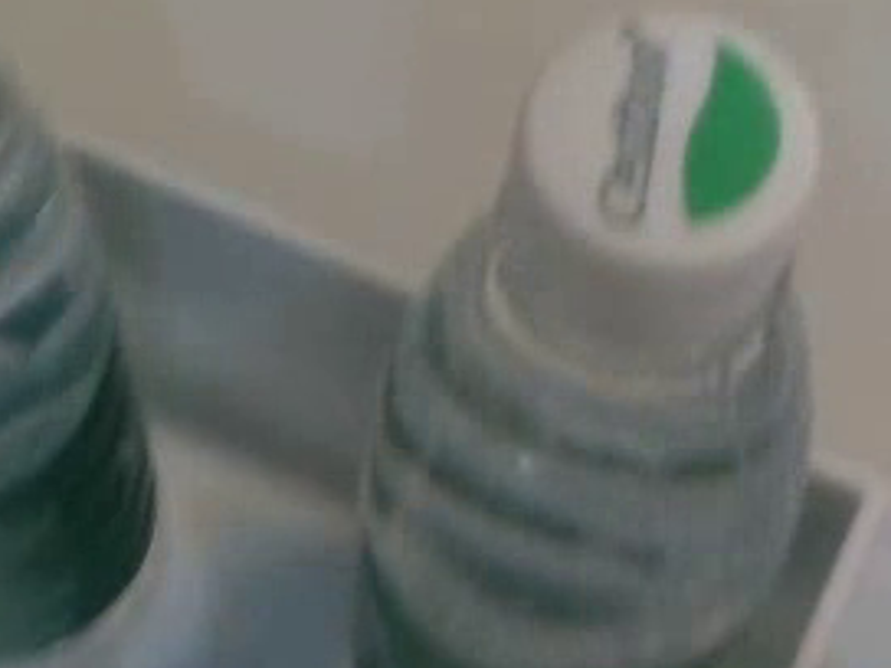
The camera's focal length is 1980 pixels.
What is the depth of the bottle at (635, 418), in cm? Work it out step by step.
Actual size: about 5.5 cm
Edge pixels: (385, 387), (807, 440)
Size in the image = sqrt((807 - 385)^2 + (440 - 387)^2) = 425 px
Distance from the camera = focal length * actual size / size in the image = 1980 * 5.5 / 425 = 25.6 cm
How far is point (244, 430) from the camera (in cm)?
39.9
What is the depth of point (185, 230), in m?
0.348
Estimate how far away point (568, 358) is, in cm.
22.4
